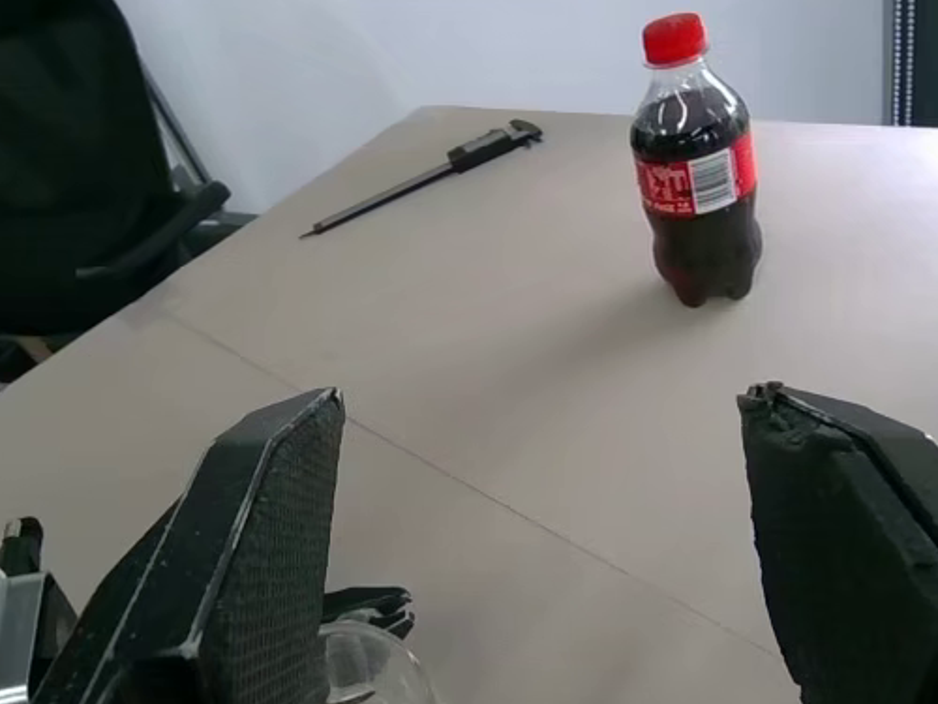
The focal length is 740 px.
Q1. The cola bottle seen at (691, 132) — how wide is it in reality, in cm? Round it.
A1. 6 centimeters.

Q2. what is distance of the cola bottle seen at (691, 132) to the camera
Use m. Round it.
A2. 0.35 meters.

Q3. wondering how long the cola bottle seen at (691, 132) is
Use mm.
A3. 143 millimeters.

